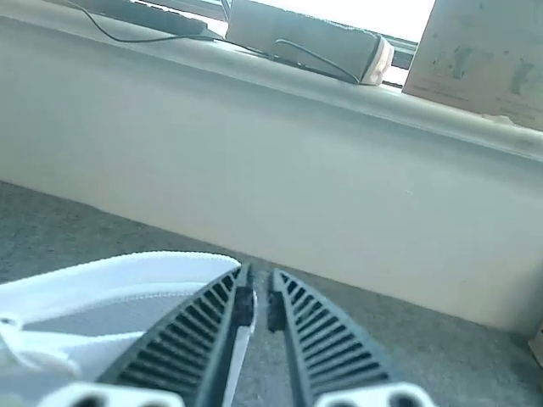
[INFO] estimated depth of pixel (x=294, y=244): 55 cm
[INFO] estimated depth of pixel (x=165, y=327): 9 cm
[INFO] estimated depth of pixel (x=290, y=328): 10 cm
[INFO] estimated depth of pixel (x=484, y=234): 52 cm
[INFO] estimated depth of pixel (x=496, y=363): 47 cm
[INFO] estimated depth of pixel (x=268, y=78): 46 cm
